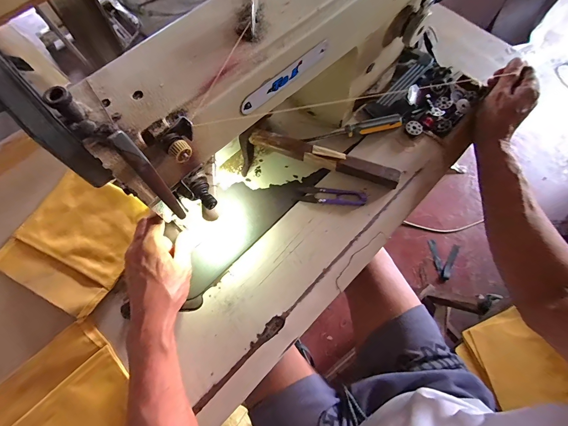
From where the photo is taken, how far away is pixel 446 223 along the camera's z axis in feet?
4.035

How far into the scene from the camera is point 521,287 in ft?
1.277

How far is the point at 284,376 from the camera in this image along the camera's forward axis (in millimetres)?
486

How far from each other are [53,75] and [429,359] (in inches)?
62.38

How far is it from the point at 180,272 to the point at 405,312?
408 millimetres

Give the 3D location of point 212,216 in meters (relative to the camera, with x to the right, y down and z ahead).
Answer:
(-0.074, 0.004, 0.308)

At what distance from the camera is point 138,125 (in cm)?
20.3

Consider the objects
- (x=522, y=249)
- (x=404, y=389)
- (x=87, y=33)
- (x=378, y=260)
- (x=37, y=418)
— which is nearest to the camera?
(x=37, y=418)

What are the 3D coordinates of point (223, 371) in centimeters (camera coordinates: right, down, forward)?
(-7.0, 18.5, 34.5)

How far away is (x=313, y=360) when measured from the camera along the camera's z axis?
1.036m

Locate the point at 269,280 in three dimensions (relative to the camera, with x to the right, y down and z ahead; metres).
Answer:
(-0.019, 0.087, 0.383)

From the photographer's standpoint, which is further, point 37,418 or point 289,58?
point 37,418

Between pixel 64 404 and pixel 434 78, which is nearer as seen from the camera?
pixel 64 404

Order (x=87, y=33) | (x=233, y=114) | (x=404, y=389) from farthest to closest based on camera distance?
1. (x=87, y=33)
2. (x=404, y=389)
3. (x=233, y=114)

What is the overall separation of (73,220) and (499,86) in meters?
0.625

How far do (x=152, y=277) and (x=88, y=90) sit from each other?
0.184 m

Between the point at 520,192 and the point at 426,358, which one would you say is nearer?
the point at 520,192

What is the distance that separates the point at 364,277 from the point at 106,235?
44.1 cm

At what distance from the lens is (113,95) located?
211mm

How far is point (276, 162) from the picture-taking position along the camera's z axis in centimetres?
44.4

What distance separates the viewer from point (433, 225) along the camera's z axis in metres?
1.241

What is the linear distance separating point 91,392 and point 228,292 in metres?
0.183

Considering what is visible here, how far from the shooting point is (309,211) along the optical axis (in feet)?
1.354
